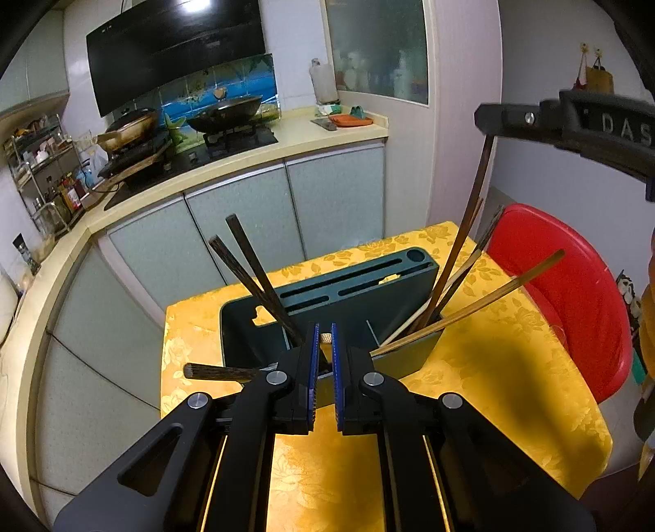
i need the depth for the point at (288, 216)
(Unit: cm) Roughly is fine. 93
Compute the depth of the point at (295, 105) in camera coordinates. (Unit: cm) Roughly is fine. 112
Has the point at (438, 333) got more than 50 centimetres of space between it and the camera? no
